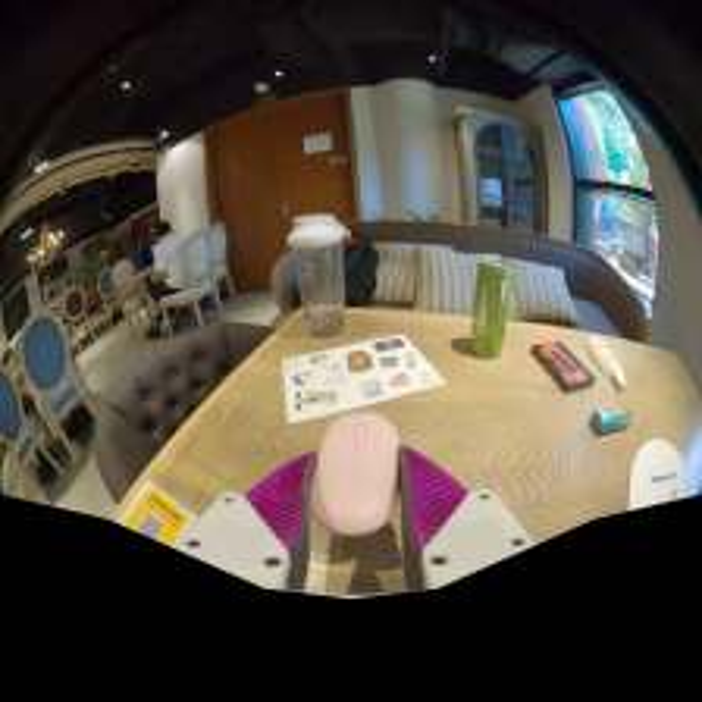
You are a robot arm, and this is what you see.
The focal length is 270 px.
What distance separates point x=211, y=205 from the camera?
275.2 cm.
The printed sheet at x=365, y=374 further away than the wooden bench at x=502, y=424? Write 1 for yes and 0 for no.
1
Give an estimate of the distance between the wooden bench at x=502, y=424 and the printed sheet at x=365, y=374.
I'd say 20.6 cm.
Camera distance of the green bottle at x=490, y=305?
Around 36.4 cm.
Tell which is farther away: point x=390, y=524 or the dark flat case at x=562, y=365.
That's the dark flat case at x=562, y=365.
Who's farther from the camera here, point x=553, y=405 or point x=340, y=180?
Farther: point x=340, y=180
